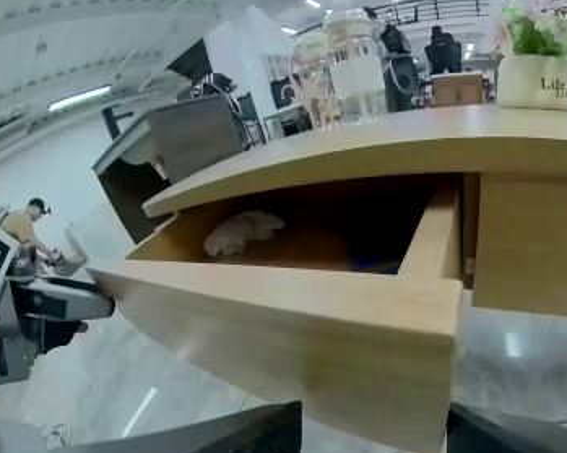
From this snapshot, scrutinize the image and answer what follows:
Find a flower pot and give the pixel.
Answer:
[545,56]

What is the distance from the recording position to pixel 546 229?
0.265 feet

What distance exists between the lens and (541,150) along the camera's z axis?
0.065 meters

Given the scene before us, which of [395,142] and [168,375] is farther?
[168,375]

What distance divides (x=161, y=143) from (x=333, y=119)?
85.5 centimetres

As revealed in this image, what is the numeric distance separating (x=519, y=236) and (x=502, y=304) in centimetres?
7.0

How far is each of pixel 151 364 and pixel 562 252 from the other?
1.050 meters

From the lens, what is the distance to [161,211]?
290 millimetres

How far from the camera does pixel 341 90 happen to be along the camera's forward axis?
369mm

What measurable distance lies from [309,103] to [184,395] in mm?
767

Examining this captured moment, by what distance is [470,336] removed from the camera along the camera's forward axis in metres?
0.381

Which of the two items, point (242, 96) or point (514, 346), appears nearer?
point (514, 346)

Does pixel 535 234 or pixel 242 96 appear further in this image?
pixel 242 96

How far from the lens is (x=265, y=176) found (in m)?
0.168

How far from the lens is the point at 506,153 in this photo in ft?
0.250

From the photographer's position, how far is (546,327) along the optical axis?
294 millimetres

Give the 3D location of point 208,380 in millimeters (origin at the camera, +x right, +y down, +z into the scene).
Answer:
(-230, 400, 609)

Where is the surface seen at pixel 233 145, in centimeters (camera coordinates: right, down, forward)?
(-27.1, -42.3, 136.4)
